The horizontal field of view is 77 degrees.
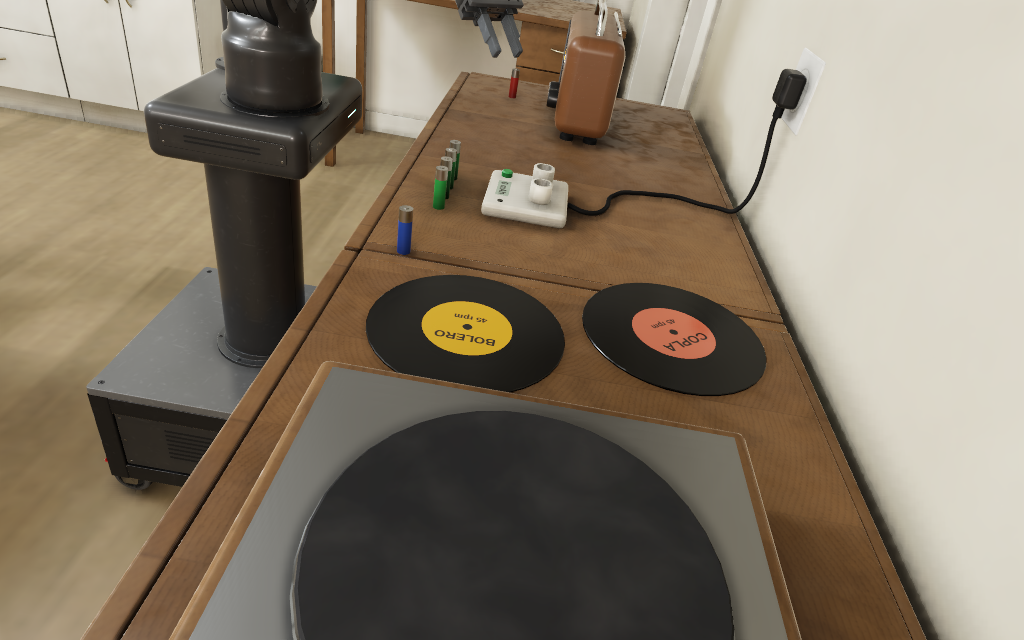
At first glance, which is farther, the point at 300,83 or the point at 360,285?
the point at 300,83

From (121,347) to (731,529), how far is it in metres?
1.812

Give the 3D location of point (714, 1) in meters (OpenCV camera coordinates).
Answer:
(0.393, -0.618, 1.253)

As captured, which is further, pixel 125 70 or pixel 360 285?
pixel 125 70

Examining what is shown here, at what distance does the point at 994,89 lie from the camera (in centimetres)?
43.5

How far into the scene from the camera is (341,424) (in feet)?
1.220

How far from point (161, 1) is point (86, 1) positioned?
1.021 feet

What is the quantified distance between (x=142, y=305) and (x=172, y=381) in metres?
0.796

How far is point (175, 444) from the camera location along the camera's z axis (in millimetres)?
1268

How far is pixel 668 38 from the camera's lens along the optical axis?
225.3cm

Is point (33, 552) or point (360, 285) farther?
point (33, 552)

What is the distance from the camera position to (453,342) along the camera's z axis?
0.548 m

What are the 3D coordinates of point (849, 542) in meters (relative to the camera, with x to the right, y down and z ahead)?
(0.227, 0.150, 0.435)

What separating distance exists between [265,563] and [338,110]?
1.003 metres

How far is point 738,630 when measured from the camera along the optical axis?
30.2 centimetres

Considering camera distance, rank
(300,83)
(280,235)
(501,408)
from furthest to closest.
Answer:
(280,235)
(300,83)
(501,408)

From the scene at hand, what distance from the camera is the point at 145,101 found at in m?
2.747

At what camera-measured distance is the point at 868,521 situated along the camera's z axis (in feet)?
1.487

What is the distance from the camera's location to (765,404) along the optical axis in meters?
0.544

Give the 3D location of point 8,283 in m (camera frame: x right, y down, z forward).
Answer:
(-1.469, -0.106, 1.886)

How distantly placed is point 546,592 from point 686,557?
7.5cm

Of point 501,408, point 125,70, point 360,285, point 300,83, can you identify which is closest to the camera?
point 501,408

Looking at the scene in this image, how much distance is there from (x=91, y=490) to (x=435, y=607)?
1407 millimetres
